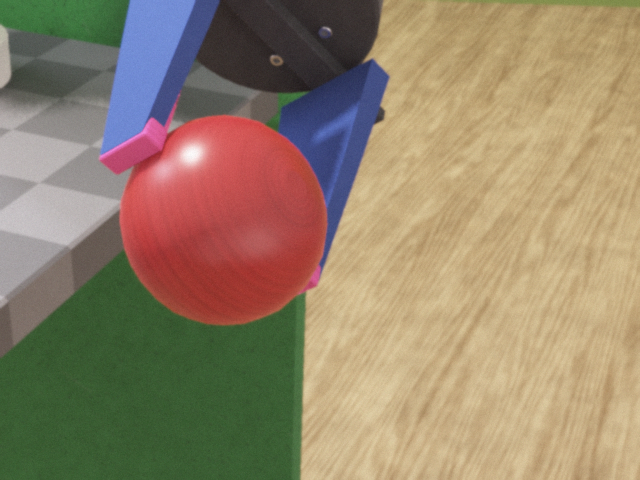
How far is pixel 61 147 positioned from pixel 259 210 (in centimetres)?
41.3

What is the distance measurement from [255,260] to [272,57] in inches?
5.10

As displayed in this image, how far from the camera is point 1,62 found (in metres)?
0.785

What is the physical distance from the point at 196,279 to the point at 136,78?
0.223 ft

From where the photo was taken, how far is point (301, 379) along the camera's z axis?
3.242 ft

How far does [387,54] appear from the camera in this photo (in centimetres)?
315.6

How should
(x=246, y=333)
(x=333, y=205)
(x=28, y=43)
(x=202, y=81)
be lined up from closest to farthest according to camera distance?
(x=333, y=205) < (x=202, y=81) < (x=28, y=43) < (x=246, y=333)

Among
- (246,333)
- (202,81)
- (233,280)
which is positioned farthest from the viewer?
(246,333)

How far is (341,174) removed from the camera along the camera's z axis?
0.401 m

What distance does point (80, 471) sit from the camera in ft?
3.648

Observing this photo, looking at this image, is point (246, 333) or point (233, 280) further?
point (246, 333)

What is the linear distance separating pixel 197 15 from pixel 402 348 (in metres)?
1.638

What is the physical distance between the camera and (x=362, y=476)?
170.0 centimetres

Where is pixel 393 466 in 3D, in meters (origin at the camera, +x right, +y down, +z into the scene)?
(0.102, 0.315, 1.721)

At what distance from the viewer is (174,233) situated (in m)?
0.334

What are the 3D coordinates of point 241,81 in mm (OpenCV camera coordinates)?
(-29, -58, 457)

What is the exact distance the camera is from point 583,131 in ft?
9.068

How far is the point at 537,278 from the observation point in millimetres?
2188

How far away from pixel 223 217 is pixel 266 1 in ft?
0.382

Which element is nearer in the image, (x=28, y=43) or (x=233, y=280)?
(x=233, y=280)

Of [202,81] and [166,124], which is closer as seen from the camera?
[166,124]

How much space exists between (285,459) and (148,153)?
27.45 inches

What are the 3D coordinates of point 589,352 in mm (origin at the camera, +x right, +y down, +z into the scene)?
(432, 180, 1986)
